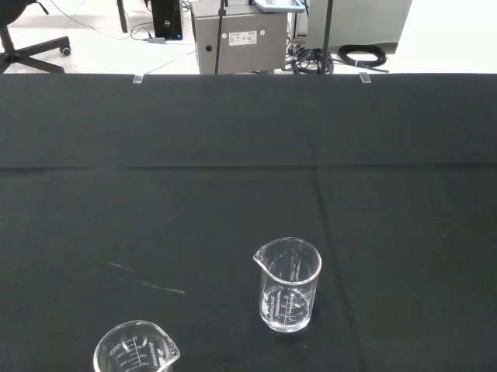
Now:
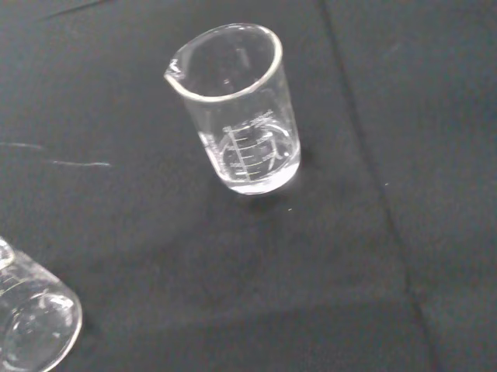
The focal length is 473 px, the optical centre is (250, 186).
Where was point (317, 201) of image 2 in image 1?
[321, 344]
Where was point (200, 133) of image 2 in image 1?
[265, 293]
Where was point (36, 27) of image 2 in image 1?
[119, 173]
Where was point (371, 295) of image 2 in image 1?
out of view
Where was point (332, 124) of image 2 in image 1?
[330, 295]
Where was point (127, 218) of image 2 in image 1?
[199, 334]
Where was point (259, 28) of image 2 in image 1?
[310, 244]
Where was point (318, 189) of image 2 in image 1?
[321, 337]
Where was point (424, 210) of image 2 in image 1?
[381, 361]
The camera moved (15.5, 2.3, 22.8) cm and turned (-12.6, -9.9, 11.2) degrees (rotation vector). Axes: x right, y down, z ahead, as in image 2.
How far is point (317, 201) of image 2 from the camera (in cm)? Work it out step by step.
In image 1: (321, 344)
Lens distortion: small
Without the rotation = (321, 344) rotated by (12.6, 9.9, -11.2) degrees = (422, 215)
Disparity in x = 422 − 317 = 105 px
Pixels from centre = 422 − 250 = 172 px
Depth = (focal length × move right − pixels from centre × move ahead) / disparity = (473 × 15.5 − 172 × 22.8) / 105 = (7331.5 − 3921.6) / 105 = 3409.9 / 105 = 32.5 cm
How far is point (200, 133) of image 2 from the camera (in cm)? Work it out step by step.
In image 1: (265, 293)
Lens distortion: small
Without the rotation = (265, 293) rotated by (12.6, 9.9, -11.2) degrees = (357, 176)
Disparity in x = 357 − 200 = 157 px
Pixels from centre = 357 − 250 = 107 px
Depth = (focal length × move right − pixels from centre × move ahead) / disparity = (473 × 15.5 − 107 × 22.8) / 157 = (7331.5 − 2439.6) / 157 = 4891.9 / 157 = 31.2 cm
